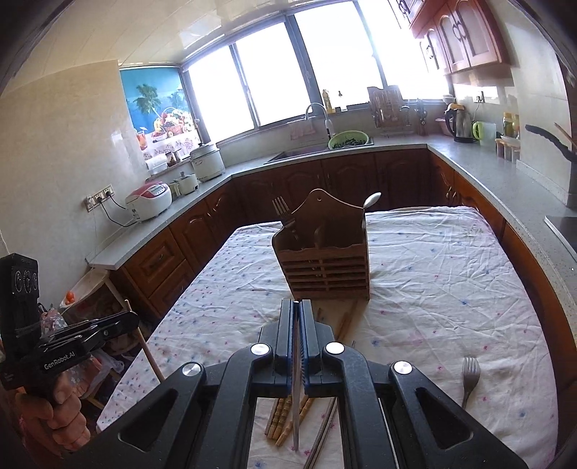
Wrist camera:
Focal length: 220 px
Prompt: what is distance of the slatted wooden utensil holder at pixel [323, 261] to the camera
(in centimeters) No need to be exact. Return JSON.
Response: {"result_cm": 35}

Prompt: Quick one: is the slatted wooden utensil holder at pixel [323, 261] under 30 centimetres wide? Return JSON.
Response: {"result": true}

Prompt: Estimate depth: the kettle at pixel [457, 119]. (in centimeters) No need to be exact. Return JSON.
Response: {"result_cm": 94}

